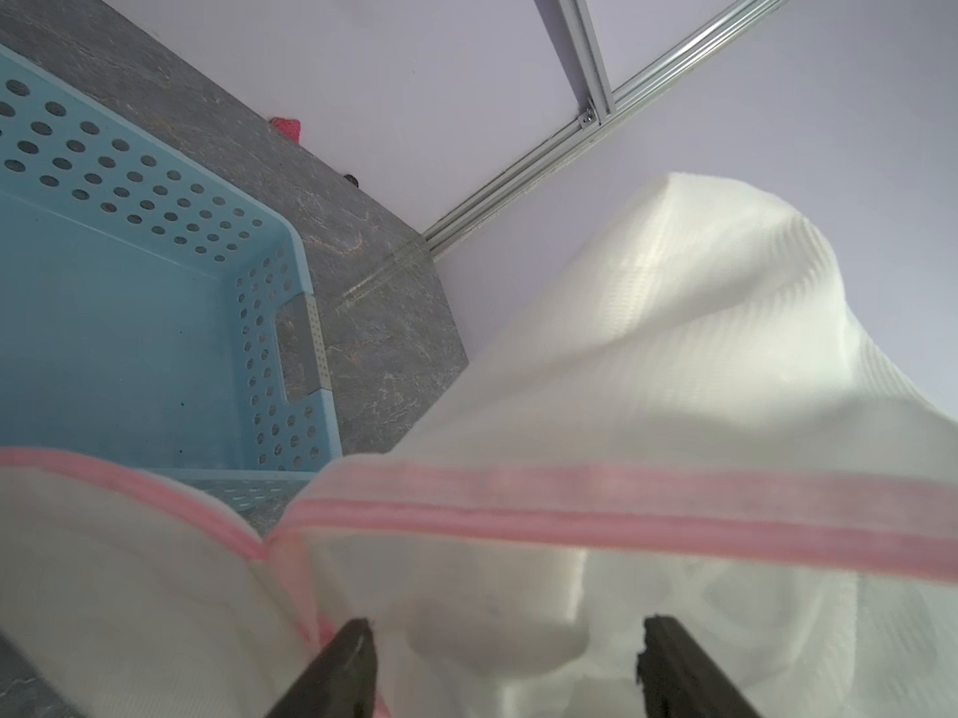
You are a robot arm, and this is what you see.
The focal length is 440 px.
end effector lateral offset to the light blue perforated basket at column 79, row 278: Left: 0.272 m
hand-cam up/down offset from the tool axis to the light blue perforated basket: Up: 0.019 m
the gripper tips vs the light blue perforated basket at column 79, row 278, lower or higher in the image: Lower
